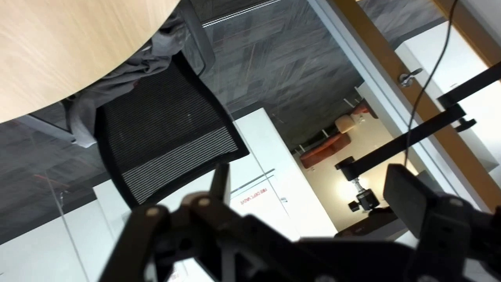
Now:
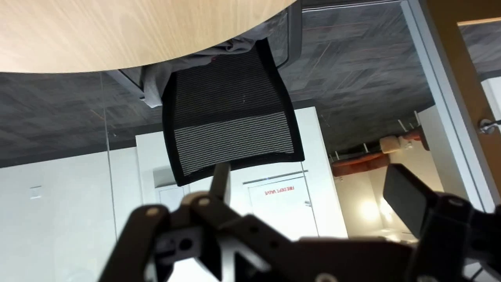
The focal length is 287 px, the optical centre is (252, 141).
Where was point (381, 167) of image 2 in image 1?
[344, 146]
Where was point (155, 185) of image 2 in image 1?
hidden
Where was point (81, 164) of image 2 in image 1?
[42, 235]
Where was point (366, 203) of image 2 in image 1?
[341, 183]
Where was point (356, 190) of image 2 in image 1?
[329, 174]
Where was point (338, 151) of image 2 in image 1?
[302, 144]
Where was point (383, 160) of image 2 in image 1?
[344, 140]
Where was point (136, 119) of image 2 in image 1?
[88, 171]
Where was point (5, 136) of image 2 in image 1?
out of view
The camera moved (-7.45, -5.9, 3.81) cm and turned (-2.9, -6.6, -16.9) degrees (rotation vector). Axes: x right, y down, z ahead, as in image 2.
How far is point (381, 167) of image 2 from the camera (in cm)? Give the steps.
In image 1: (344, 146)
Lens distortion: small
Corrected for the turn = (344, 146) rotated by (2.9, 6.6, 16.9) degrees = (378, 164)
Disparity in x = 378 - 381 = -3 px, too small to triangulate
Depth by eye ≈ 558.4 cm
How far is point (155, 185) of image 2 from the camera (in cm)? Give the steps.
In image 1: hidden, so can't triangulate
Depth by eye ≈ 290.9 cm
